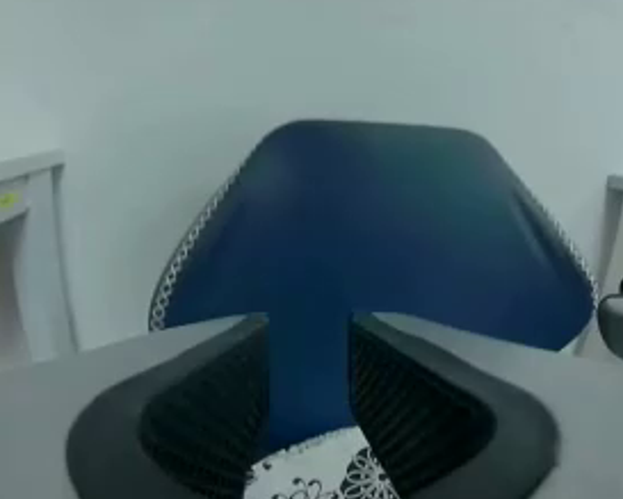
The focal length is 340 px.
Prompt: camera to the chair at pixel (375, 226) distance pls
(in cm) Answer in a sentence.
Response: The chair at pixel (375, 226) sits 33.2 cm from the camera.

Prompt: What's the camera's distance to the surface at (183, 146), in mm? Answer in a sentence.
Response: The distance from the camera to the surface at (183, 146) is 428 mm.

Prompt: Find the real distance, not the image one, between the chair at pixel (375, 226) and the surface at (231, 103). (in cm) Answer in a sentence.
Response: As the crow flies, the chair at pixel (375, 226) to the surface at (231, 103) is 24.8 cm.

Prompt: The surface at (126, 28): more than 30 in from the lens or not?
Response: No.

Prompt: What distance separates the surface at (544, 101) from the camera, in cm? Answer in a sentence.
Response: The surface at (544, 101) is at a depth of 44.1 cm.

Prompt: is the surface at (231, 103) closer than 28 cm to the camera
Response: No.

